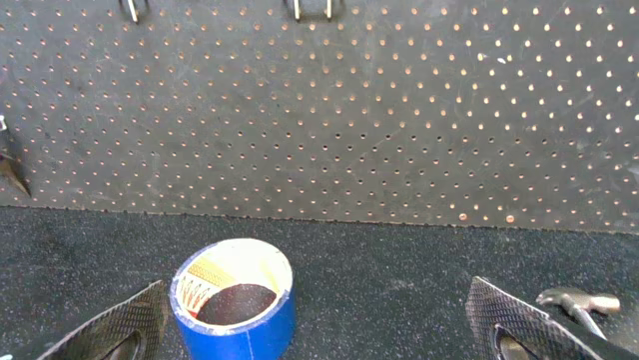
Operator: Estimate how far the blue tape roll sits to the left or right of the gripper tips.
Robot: left 4.2 cm
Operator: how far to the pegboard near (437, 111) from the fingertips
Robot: 26.1 cm
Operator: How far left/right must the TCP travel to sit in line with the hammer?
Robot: right 20.9 cm
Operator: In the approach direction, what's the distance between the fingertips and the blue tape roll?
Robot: 6.7 cm
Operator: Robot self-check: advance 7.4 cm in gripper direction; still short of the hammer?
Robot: yes
